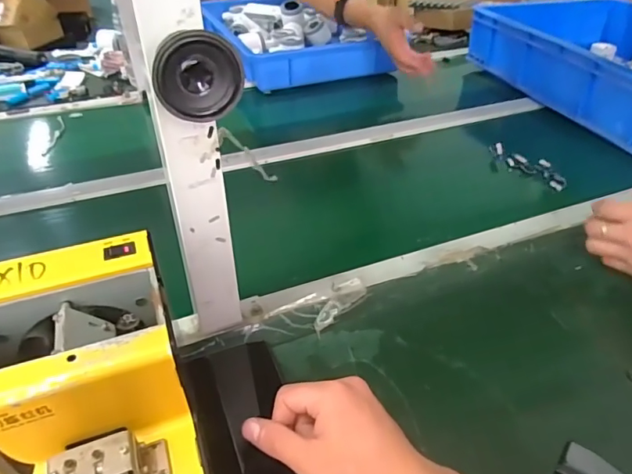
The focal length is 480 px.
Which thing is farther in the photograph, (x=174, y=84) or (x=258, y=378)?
(x=258, y=378)

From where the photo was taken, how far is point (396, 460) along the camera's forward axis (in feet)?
1.003

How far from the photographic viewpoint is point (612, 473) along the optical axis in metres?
0.282

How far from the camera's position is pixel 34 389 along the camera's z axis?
25.0 cm

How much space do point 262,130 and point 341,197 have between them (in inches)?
12.99

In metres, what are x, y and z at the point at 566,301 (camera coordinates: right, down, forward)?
(0.270, 0.069, 0.504)

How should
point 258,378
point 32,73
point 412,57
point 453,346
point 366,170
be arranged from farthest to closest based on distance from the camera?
point 366,170 → point 32,73 → point 412,57 → point 258,378 → point 453,346

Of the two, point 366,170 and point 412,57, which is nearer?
point 412,57

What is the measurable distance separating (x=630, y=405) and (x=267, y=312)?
342mm

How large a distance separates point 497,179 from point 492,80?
240 millimetres

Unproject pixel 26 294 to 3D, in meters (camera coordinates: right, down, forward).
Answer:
(-0.188, 0.037, 0.313)

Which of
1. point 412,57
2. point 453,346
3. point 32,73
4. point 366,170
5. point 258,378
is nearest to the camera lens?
point 453,346

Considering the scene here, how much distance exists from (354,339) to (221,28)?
0.961 m

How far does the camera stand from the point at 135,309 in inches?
13.68

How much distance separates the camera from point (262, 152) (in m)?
0.812

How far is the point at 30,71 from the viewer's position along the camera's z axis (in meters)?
1.083

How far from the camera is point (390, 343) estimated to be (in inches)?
18.01

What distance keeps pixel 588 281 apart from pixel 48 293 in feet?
1.736

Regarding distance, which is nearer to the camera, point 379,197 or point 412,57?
point 412,57

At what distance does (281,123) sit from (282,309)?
27.22 inches

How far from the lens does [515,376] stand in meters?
0.424

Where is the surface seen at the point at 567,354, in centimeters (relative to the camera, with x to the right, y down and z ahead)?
(24.1, 11.3, 44.7)

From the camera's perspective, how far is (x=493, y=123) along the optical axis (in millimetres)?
1092
